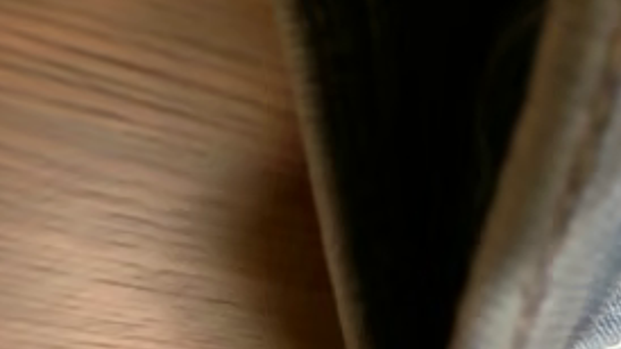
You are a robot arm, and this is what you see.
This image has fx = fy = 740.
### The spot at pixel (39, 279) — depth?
About 15.4 cm.

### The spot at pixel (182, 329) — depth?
About 16.3 cm.

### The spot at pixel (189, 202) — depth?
About 14.9 cm.

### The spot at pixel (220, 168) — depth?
About 14.7 cm.

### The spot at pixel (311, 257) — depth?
About 15.8 cm.

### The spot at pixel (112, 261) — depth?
About 15.4 cm.

